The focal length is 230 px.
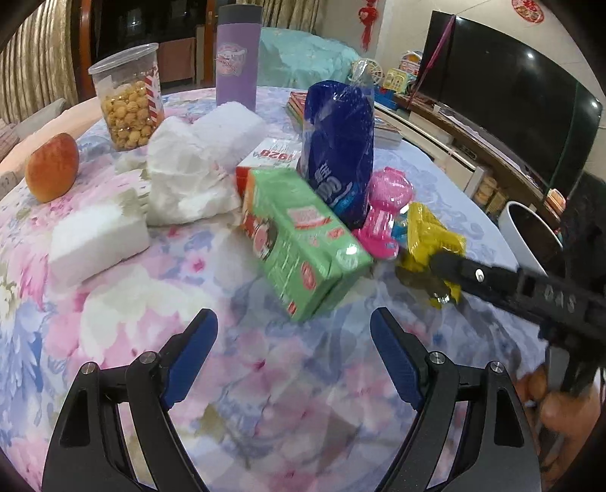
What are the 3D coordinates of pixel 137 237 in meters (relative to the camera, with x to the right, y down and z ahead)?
(-0.101, -0.008, 0.130)

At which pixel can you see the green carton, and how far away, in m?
[303,242], 0.106 m

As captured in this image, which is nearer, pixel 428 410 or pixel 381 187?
pixel 428 410

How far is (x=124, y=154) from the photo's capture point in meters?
0.239

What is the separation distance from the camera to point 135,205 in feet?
0.426

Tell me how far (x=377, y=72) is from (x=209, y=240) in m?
1.886

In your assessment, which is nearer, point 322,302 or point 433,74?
point 322,302

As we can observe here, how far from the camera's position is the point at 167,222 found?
0.150 m

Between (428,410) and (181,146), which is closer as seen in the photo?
(428,410)

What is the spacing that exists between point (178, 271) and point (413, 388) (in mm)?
140

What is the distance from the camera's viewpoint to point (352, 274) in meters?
0.103

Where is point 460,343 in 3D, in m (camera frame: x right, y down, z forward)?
(0.118, 0.066, 0.122)

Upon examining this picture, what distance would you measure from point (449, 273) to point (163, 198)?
0.188 metres

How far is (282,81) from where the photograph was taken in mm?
1359

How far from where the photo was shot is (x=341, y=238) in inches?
4.37

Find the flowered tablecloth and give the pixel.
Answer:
(266,378)

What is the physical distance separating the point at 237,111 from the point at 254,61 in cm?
11.7

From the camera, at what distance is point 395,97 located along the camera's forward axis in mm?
1151

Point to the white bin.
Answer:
(530, 235)

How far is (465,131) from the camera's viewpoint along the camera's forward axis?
34.84 inches
